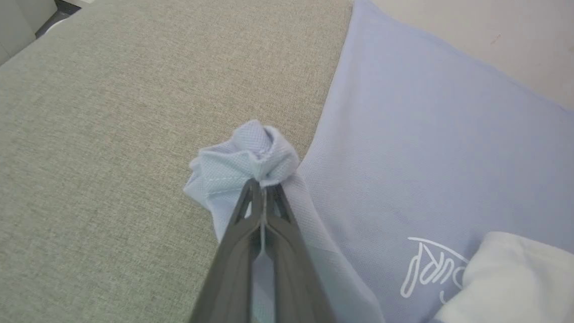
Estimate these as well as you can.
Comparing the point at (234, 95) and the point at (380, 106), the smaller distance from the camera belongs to the point at (234, 95).
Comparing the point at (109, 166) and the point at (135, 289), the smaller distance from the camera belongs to the point at (135, 289).
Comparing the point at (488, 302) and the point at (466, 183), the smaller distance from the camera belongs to the point at (488, 302).
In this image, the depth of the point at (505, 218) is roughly nineteen centimetres.
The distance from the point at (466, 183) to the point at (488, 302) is nine centimetres.
